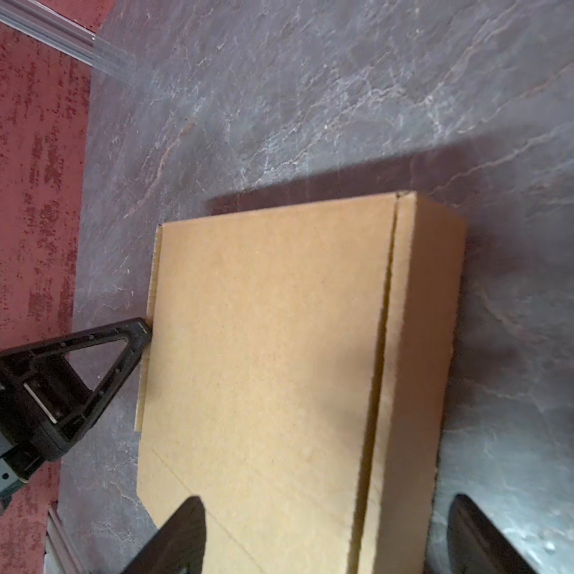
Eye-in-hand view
(1) Is the box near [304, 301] within 5 centimetres of the gripper's line of approach?
A) No
B) Yes
Solution: B) Yes
